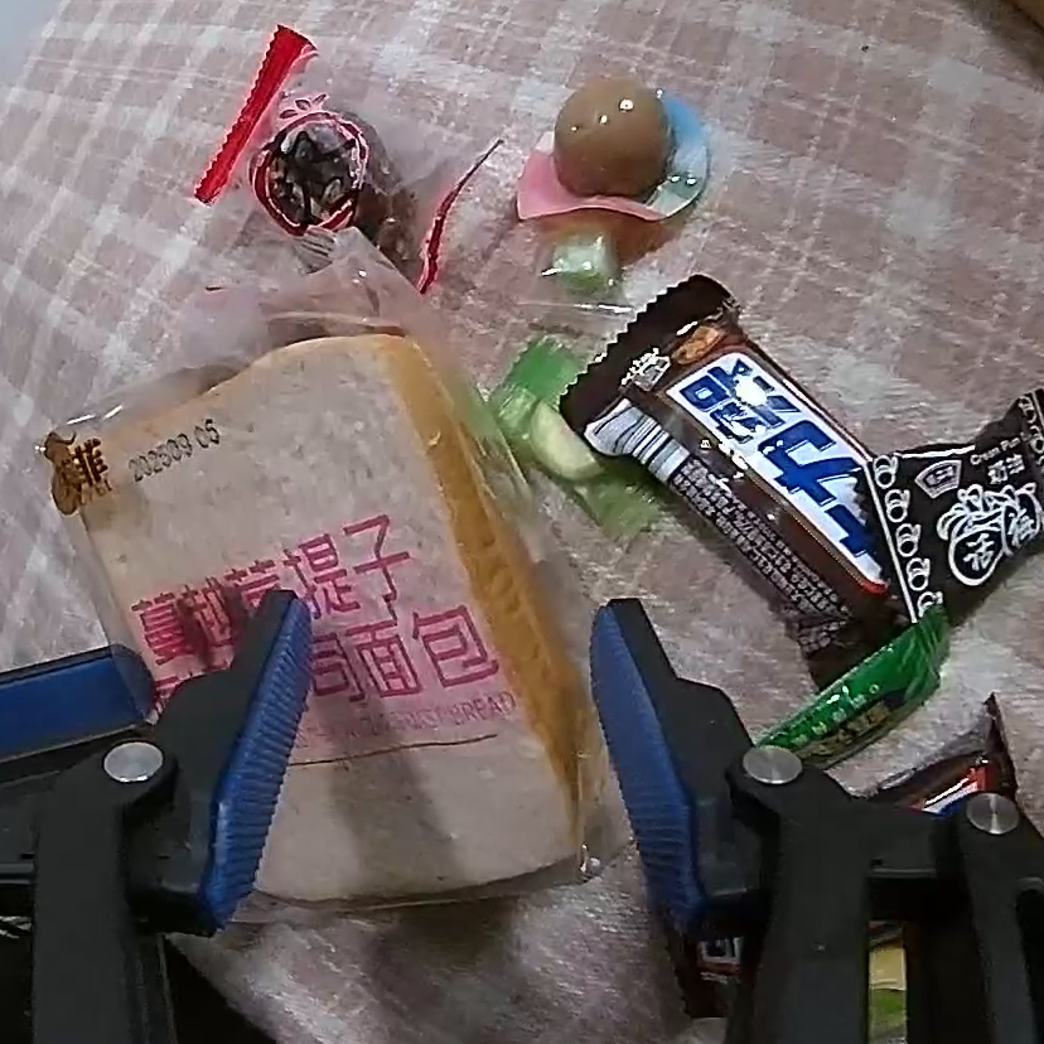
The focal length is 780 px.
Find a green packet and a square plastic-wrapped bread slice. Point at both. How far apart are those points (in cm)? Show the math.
Green packet: at (623, 499), depth ≈ 15.2 cm
Square plastic-wrapped bread slice: at (336, 477), depth ≈ 11.8 cm
Difference across the image ≈ 5.3 cm
Depth difference = 15.2 - 11.8 = 3.4 cm
Total distance = sqrt(difference across the image^2 + depth difference^2) = sqrt(5.3^2 + 3.4^2) = 6.3 cm
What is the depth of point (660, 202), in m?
0.159
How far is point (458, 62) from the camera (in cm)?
19.7
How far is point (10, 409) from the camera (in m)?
0.264
